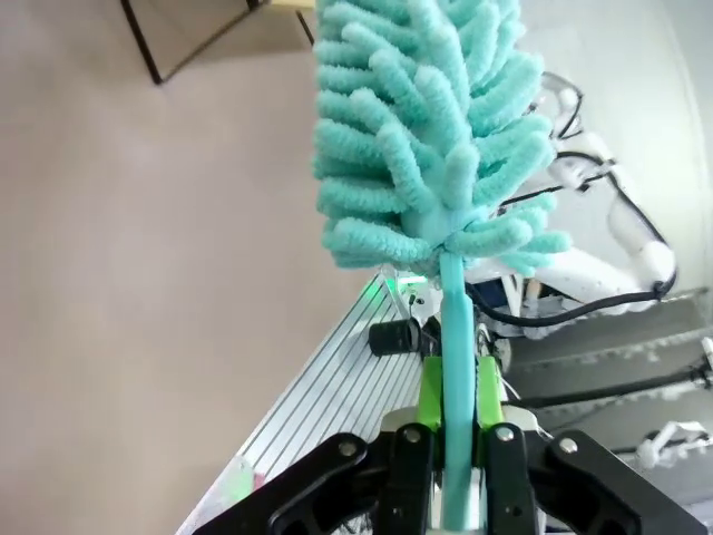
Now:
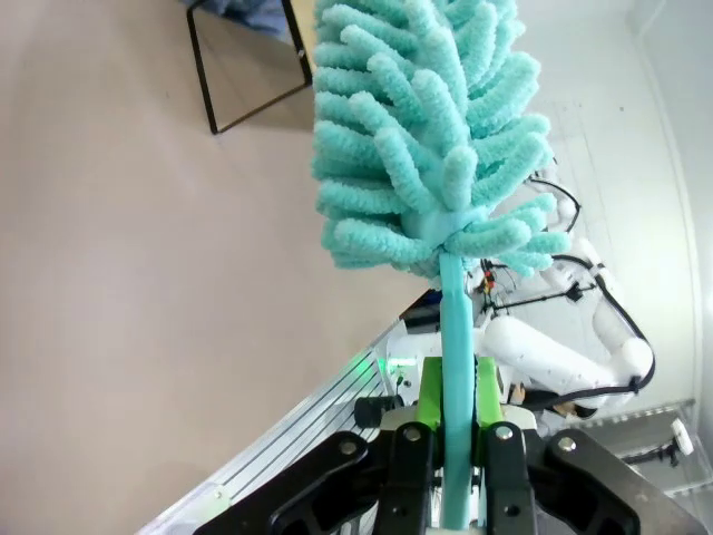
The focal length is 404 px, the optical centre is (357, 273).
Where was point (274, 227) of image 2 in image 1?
[248, 173]
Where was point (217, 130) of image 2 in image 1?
[161, 79]
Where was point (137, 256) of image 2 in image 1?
[91, 256]
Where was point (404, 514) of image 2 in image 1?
on the gripper
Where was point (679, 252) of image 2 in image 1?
[682, 137]
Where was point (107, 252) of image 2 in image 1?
[56, 263]
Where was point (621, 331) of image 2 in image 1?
[639, 234]
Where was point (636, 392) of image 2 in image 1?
[659, 299]
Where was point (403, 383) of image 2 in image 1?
[416, 302]
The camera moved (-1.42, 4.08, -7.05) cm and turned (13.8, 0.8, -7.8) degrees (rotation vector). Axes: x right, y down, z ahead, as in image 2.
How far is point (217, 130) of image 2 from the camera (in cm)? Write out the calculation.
In image 1: (161, 79)
Lens distortion: too large to triangulate
Depth ≈ 48.6 cm
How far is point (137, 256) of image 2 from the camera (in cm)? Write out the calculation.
In image 1: (91, 256)
Lens distortion: too large to triangulate
Depth ≈ 36.0 cm
